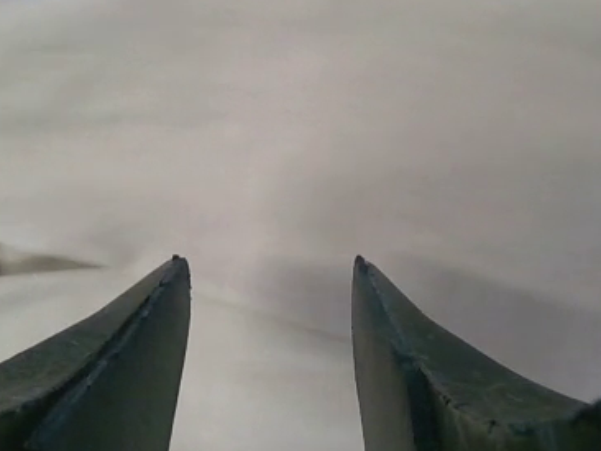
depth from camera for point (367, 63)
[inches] 7 in
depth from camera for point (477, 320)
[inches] 8 in
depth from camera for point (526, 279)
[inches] 8 in
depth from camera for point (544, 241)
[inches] 8 in
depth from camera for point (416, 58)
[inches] 7 in
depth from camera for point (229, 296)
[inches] 8 in
